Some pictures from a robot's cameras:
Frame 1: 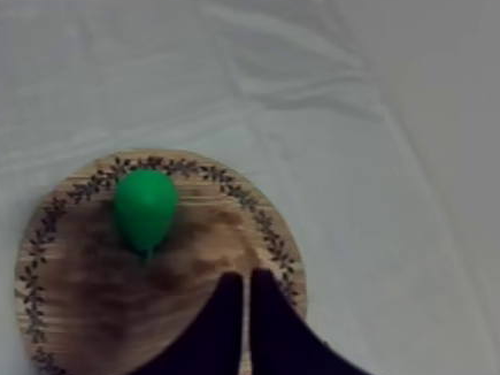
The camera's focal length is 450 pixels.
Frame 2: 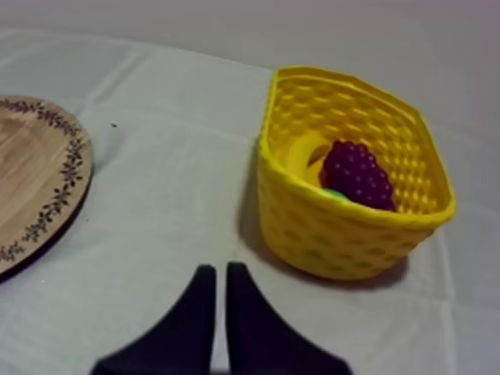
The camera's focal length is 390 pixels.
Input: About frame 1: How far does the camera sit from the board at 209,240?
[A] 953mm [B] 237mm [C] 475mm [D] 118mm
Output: C
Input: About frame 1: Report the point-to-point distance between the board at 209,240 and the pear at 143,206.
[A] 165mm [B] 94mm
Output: B
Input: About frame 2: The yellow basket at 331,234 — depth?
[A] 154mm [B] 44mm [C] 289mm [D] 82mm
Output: C
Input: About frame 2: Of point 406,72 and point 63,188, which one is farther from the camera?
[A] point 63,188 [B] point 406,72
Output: B
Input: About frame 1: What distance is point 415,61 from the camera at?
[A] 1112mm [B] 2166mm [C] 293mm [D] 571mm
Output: D
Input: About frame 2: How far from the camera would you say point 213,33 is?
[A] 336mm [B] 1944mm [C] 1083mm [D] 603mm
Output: D
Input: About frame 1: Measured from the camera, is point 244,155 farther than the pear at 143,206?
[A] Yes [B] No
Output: A
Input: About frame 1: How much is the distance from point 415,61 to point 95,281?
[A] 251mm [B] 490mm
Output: B
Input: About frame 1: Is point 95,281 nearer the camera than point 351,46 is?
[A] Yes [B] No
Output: A
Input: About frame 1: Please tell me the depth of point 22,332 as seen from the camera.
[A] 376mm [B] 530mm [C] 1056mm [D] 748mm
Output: A
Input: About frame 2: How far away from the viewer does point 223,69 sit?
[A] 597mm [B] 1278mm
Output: A
